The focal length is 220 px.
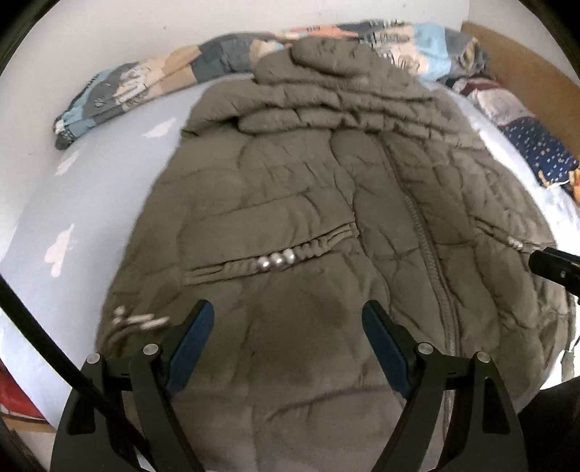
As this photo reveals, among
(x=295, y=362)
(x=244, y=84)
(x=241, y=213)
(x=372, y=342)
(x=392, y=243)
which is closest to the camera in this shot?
(x=372, y=342)

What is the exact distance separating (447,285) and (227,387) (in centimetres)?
16.9

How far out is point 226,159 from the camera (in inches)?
8.62

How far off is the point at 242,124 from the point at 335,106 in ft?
0.387

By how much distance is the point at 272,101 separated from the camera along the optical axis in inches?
9.16

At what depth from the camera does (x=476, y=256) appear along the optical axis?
0.141 metres

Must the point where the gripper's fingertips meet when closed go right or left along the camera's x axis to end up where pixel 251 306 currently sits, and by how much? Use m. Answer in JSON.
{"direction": "left", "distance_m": 0.025}

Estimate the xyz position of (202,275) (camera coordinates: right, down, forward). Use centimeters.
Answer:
(-6.4, 2.5, 15.8)

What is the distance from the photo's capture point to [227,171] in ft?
0.680

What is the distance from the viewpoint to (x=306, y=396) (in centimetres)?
11.0

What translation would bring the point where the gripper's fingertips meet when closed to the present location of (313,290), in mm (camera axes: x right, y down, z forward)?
(17, -3, 14)

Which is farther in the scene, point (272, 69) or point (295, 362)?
point (272, 69)

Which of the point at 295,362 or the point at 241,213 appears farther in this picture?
the point at 241,213

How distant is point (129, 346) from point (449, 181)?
0.337m

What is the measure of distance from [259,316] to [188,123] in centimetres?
27.1

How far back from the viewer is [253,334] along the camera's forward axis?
0.439 feet

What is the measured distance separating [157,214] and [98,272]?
0.119m

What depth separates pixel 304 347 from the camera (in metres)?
0.124

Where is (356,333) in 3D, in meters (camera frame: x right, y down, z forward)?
(0.042, 0.057, 0.126)

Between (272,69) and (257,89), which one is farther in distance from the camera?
(272,69)

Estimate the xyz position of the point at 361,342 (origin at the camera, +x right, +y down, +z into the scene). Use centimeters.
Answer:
(4.5, 6.2, 12.4)

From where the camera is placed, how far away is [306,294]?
0.143m

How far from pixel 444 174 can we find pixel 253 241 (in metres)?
0.218

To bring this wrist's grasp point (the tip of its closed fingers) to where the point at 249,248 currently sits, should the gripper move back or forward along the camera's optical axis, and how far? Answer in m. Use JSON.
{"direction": "forward", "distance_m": 0.034}

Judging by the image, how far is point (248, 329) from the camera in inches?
5.38

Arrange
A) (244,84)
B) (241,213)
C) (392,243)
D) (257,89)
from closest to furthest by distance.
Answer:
(392,243) → (241,213) → (257,89) → (244,84)

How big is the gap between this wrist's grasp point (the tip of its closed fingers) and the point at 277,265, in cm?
3.3
